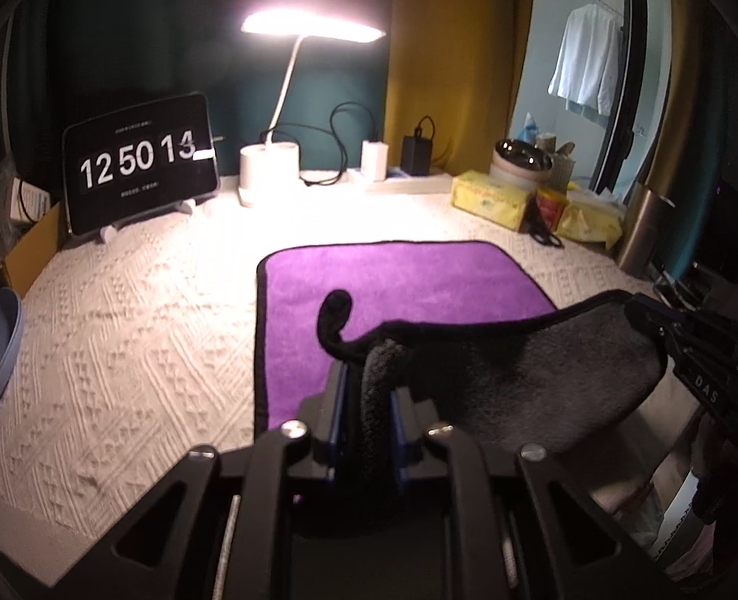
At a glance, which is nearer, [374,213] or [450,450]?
[450,450]

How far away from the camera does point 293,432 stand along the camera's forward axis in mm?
75

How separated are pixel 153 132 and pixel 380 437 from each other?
486 millimetres

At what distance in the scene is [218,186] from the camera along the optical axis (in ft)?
1.30

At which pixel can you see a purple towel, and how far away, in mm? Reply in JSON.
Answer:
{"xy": [406, 284], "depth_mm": 290}

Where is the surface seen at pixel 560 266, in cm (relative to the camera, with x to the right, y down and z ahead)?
(27.1, -4.7, 36.4)

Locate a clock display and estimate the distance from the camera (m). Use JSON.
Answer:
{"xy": [139, 161], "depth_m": 0.310}

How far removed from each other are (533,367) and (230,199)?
441 mm

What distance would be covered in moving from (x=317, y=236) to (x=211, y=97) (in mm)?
316

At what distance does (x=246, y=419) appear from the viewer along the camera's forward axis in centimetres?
17.2

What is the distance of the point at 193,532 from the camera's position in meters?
0.04

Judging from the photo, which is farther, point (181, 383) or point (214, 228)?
point (214, 228)

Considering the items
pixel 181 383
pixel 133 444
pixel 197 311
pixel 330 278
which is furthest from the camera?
pixel 330 278

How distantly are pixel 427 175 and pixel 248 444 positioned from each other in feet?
1.61

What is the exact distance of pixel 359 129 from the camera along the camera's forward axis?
1.514ft

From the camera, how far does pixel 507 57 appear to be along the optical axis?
0.38m

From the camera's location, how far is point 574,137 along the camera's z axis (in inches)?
66.20

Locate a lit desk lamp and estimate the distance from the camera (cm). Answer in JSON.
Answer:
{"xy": [269, 169], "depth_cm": 40.5}

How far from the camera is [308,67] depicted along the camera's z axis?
0.36 meters

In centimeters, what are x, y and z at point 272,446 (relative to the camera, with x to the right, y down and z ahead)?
(-2.5, 3.8, 7.0)

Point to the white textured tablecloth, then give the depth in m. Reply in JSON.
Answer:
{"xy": [134, 334], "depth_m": 0.201}

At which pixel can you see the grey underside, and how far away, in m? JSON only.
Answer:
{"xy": [539, 373], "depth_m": 0.148}
